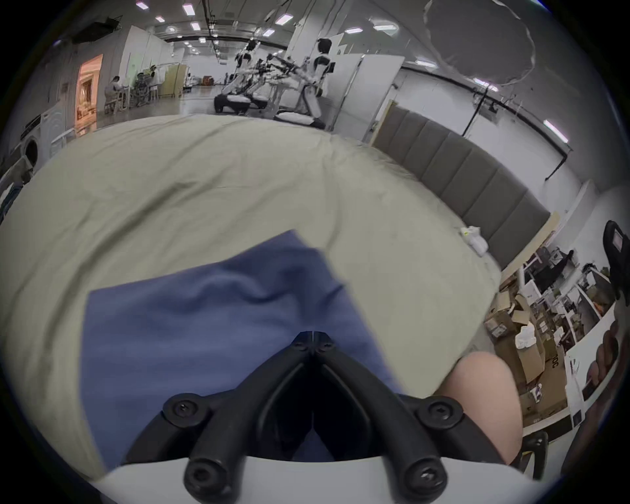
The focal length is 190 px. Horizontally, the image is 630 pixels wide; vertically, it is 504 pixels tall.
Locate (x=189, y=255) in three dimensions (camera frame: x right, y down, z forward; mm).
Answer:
(-133, 2, 167)

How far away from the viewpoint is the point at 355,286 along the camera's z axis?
21.9cm

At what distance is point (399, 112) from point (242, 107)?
3.24 m

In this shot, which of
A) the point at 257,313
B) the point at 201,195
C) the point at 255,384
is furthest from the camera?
the point at 201,195

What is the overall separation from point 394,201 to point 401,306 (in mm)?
346

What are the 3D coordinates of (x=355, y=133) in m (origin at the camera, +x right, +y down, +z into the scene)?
(0.646, -1.926, 2.562)

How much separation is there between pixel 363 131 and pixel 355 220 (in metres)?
2.83

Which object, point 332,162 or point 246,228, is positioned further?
point 332,162

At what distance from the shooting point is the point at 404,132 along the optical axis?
2.881 feet

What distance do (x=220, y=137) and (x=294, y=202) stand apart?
368 mm

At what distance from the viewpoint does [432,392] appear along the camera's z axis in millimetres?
146

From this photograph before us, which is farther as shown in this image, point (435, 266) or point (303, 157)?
point (303, 157)

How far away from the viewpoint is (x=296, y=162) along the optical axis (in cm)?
42.5

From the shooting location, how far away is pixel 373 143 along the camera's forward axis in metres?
1.12

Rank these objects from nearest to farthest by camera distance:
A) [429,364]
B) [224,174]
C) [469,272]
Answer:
[429,364] < [224,174] < [469,272]

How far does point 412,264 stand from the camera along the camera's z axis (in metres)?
0.30

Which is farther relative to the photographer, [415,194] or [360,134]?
[360,134]

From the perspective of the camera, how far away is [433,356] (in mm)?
180

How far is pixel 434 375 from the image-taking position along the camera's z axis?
0.16 metres

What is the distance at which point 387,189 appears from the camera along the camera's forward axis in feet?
1.74

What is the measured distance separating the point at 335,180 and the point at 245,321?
382 mm

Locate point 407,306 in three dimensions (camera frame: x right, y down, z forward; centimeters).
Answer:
(12.5, 7.2, 22.6)

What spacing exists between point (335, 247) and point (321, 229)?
0.04 meters
